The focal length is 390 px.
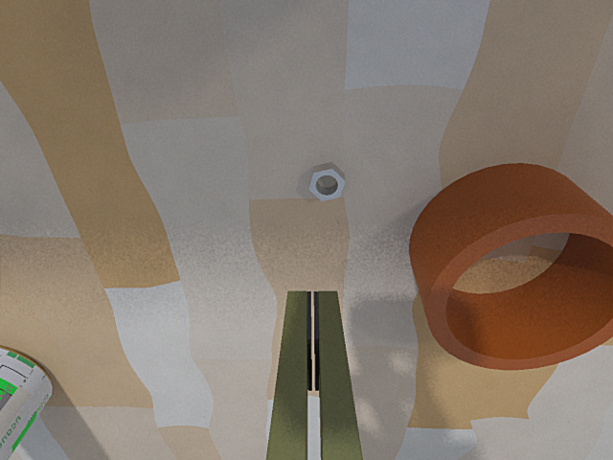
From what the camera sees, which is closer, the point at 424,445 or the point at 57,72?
the point at 57,72

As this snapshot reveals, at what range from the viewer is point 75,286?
247 mm

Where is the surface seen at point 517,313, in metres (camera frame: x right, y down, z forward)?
(0.117, 0.047, 0.215)

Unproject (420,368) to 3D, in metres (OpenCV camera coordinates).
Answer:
(0.080, 0.098, 0.274)

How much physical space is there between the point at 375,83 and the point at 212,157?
0.282ft

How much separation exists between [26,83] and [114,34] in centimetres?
5.2

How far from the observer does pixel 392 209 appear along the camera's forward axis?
0.20 metres

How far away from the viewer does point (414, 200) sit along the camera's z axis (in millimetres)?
201

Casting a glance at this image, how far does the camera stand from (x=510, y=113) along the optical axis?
0.17 metres

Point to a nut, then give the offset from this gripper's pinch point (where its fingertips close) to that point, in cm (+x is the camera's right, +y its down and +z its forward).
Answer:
(324, 191), offset (0.7, -4.5, 8.5)

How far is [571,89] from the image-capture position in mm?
168

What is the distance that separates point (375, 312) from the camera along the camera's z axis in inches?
9.70

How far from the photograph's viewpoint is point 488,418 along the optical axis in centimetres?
30.2

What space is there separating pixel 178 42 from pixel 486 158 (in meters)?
0.15

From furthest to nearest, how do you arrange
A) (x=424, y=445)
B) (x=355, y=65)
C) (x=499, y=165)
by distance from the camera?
(x=424, y=445), (x=499, y=165), (x=355, y=65)

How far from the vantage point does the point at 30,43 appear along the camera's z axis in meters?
0.17

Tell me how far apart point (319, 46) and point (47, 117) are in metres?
0.14
